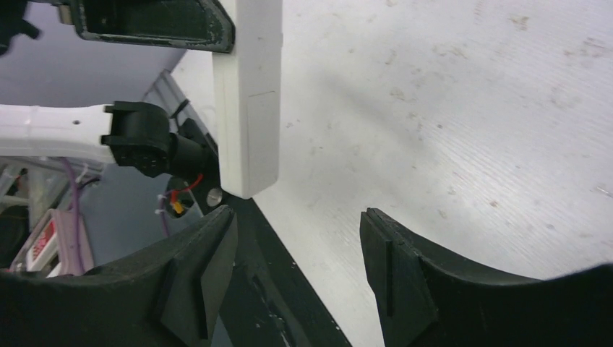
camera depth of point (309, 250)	37 centimetres.
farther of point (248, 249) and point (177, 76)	Point (177, 76).
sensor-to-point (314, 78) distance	44 centimetres.
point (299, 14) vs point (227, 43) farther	Point (299, 14).
